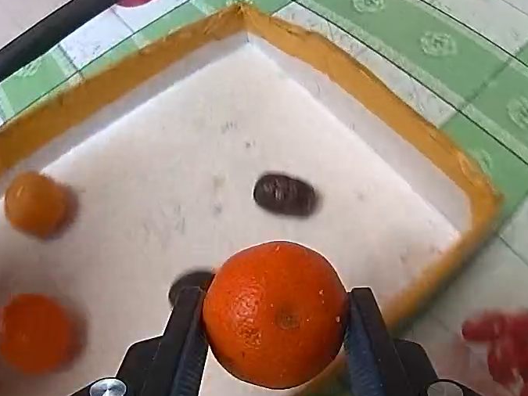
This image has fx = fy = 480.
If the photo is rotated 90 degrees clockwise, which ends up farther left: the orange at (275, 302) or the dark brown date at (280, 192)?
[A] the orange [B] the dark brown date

[A]

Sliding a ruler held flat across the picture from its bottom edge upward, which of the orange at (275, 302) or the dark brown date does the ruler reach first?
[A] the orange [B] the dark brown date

[A]

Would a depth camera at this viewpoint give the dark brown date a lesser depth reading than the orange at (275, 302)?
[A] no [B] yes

[A]

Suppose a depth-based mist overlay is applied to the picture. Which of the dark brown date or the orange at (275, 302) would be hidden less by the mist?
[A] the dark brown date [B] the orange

[B]

